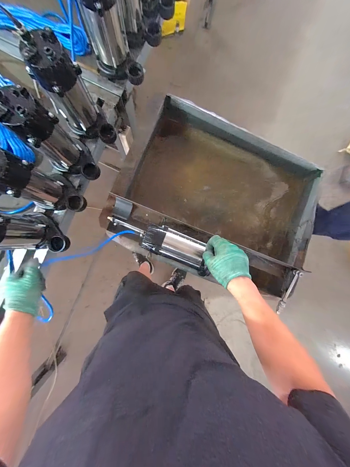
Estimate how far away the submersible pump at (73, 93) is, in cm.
45.7
